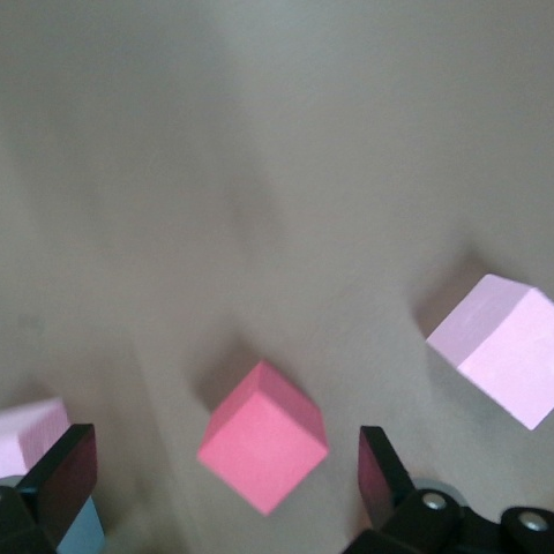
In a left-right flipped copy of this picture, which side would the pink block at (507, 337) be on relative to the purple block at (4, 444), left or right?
Left.

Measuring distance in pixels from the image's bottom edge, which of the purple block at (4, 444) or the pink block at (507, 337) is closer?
The purple block.

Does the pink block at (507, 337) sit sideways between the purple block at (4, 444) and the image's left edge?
No.

